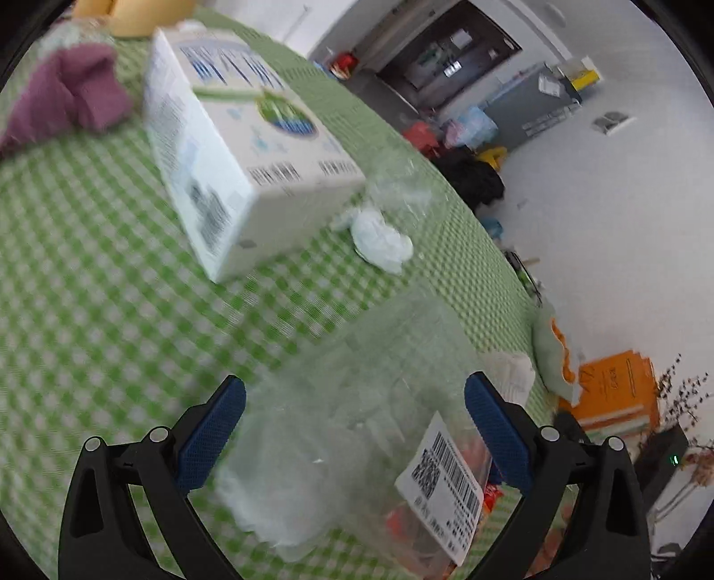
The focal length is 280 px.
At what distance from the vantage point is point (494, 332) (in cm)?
31.6

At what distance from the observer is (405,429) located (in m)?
0.170

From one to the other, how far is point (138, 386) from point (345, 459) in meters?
0.116

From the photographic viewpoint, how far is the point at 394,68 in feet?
10.268

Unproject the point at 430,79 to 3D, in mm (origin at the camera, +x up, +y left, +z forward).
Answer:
(3403, -1189, 3094)

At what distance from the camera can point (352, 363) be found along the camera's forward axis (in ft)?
0.555

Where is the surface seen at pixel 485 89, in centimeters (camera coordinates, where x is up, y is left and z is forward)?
(312.9, -197.3, 283.3)

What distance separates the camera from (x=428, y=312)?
0.237 metres

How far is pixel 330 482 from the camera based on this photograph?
4.95 inches

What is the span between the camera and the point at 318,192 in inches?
4.39

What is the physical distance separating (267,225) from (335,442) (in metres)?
0.119

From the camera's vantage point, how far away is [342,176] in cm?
11.8

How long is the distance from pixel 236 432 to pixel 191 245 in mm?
101

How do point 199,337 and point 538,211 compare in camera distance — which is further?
point 538,211

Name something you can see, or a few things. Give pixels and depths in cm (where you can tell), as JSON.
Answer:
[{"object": "crumpled clear plastic container", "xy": [357, 428]}, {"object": "white carton", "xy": [240, 156], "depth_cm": 8.3}]

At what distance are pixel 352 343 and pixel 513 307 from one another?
35.9 cm

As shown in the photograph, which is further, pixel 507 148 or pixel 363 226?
pixel 507 148

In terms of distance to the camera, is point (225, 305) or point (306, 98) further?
point (306, 98)
